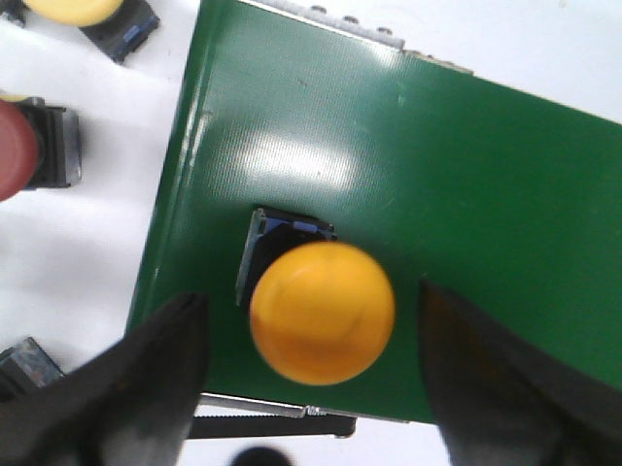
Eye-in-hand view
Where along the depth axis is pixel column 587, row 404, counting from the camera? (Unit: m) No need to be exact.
About 0.07 m from the camera.

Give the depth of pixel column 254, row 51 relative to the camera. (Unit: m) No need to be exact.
Roughly 0.18 m.

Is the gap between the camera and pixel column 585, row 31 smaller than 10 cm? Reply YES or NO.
NO.

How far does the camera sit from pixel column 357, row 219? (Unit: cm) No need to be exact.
Its depth is about 20 cm.

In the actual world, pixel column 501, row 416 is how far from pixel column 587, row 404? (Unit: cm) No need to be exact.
Roughly 2 cm.

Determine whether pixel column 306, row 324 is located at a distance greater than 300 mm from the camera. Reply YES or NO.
NO.

